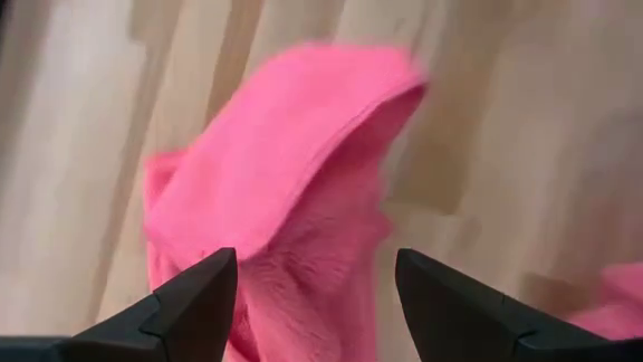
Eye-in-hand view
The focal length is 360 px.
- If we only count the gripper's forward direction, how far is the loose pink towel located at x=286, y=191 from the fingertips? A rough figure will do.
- Roughly 1 in.
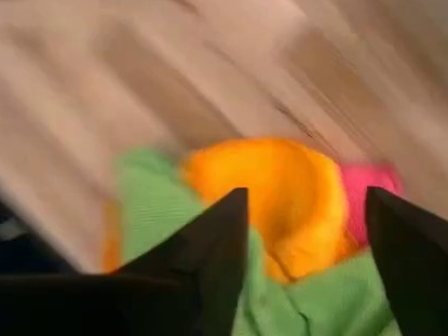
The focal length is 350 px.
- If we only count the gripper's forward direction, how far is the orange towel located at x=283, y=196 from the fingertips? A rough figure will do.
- Roughly 4 in.
